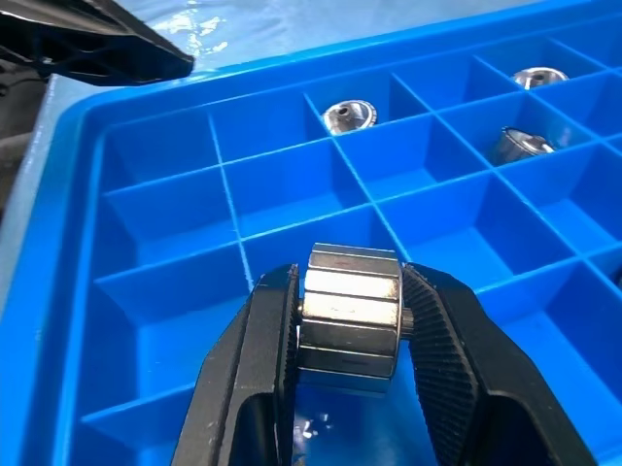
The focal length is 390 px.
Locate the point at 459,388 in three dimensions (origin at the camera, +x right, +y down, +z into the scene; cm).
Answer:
(2.6, 2.7, 6.5)

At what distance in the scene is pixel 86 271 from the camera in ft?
0.424

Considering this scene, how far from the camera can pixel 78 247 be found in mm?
134

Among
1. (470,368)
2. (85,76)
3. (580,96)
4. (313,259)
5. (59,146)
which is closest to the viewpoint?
(470,368)

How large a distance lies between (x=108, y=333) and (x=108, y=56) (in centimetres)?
8.8

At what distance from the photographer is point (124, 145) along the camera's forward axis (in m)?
0.197

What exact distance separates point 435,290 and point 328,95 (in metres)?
0.163

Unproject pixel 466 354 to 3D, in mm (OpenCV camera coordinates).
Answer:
(27, 21, 65)

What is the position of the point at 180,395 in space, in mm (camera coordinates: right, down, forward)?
(-35, 46, 106)

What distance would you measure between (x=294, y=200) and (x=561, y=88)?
15.7 centimetres

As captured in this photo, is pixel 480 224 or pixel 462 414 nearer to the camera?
pixel 462 414

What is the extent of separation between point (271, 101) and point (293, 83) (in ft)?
0.050

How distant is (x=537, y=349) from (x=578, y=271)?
32mm

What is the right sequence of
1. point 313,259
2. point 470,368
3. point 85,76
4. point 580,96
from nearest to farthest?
point 470,368 < point 313,259 < point 85,76 < point 580,96

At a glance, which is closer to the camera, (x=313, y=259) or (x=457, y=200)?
(x=313, y=259)

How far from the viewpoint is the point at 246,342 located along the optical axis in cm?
6.8

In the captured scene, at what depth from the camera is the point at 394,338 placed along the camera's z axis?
84mm

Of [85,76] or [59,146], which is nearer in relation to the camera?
[85,76]

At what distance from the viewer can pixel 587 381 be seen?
0.432 ft

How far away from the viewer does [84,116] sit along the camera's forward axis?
0.179 metres

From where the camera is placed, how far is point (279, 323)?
71 millimetres

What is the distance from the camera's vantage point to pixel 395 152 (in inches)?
7.93

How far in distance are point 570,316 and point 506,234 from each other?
0.041m
